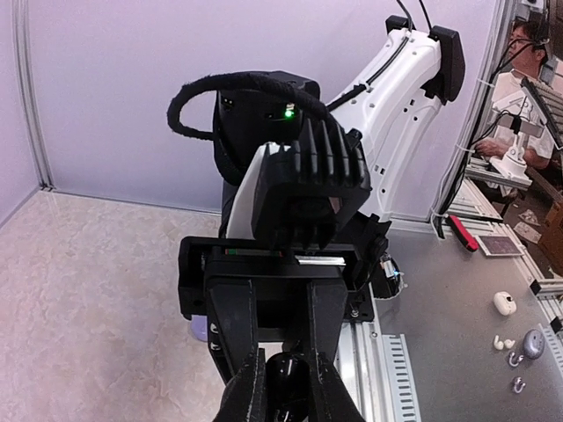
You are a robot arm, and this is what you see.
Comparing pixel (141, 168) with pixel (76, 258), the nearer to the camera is pixel (76, 258).
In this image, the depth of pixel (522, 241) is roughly 215.6 centimetres.
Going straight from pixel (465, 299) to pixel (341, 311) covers 50.5 centimetres.
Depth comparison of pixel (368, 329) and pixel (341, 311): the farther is pixel (368, 329).
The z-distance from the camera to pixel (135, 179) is 69.0 centimetres.
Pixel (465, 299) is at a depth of 50.8 centimetres.
